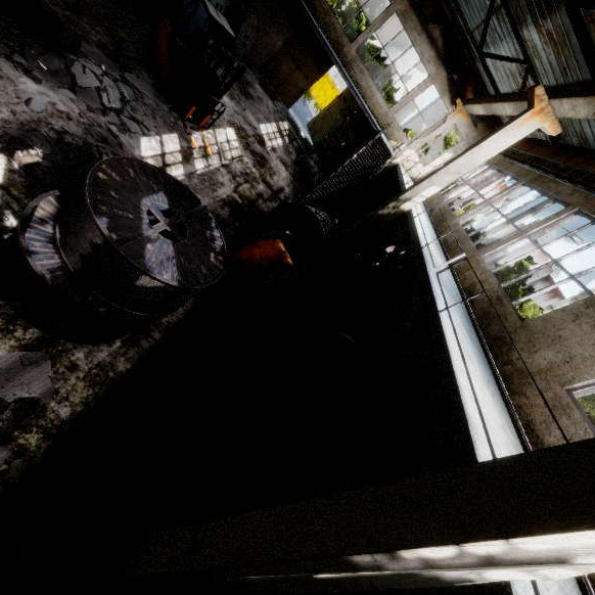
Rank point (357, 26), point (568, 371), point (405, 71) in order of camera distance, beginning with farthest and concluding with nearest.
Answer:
point (405, 71), point (357, 26), point (568, 371)

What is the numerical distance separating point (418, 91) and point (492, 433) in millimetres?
20998

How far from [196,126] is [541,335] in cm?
1084

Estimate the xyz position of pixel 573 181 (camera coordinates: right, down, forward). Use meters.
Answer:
(8.42, -3.52, 10.04)

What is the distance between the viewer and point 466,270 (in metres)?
10.1

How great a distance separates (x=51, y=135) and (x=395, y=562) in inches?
310

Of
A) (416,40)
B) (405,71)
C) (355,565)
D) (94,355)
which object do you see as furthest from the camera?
(405,71)

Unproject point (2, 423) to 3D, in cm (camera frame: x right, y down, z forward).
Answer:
(-327, 141, 361)

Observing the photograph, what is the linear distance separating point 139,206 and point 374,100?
19934 mm

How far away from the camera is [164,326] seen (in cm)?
590

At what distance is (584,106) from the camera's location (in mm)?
6495

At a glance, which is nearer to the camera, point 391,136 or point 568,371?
point 568,371

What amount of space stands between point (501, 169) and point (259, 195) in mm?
11386

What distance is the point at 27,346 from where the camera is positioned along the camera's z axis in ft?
13.6

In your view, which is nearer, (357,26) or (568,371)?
(568,371)

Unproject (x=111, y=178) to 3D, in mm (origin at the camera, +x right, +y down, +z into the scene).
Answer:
(-2347, -1501, 4173)

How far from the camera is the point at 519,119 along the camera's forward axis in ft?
26.4

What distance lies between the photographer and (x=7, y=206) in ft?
15.7

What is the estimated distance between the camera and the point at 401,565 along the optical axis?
6.93 ft

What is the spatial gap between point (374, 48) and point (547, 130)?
1528 inches

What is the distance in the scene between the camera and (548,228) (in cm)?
934

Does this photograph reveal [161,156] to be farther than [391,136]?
No

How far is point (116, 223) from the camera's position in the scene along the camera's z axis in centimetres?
387
